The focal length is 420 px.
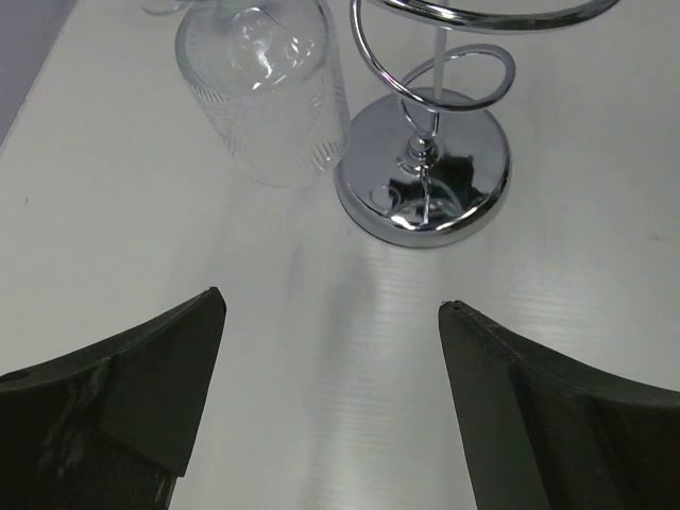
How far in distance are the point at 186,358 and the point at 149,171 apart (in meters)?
0.34

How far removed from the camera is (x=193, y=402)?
0.12m

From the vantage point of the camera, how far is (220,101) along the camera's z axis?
0.18m

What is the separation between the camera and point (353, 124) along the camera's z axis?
0.36m

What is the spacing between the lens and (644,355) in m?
0.28

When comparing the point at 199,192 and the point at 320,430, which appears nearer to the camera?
the point at 320,430

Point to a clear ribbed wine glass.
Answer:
(267, 89)

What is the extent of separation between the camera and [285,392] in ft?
1.01

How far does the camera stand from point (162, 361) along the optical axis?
0.336 feet

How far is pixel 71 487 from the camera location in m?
0.07

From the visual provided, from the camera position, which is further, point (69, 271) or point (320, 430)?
point (69, 271)

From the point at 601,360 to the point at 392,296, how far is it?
0.15m

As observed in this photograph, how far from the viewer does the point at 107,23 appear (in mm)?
483

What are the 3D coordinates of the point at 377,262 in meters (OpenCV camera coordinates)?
(0.028, 0.002, 0.333)

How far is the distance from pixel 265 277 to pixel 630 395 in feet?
0.98

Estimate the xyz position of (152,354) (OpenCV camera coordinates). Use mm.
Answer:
(-45, 22, 99)

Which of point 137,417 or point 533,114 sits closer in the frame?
point 137,417

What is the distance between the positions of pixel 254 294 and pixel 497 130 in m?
0.24
